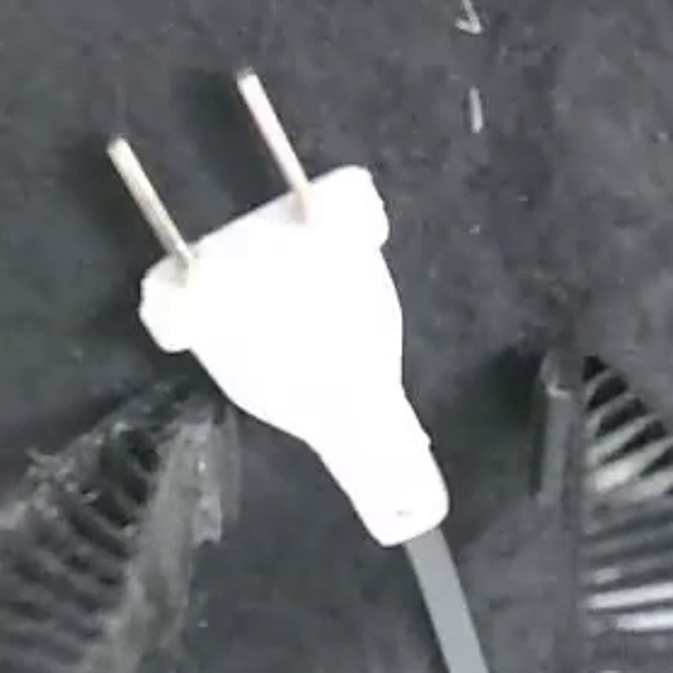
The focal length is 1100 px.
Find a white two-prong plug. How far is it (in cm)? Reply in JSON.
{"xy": [284, 301], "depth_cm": 10.5}
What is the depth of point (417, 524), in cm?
11.5
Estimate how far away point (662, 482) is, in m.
0.099
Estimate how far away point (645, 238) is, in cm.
11.3
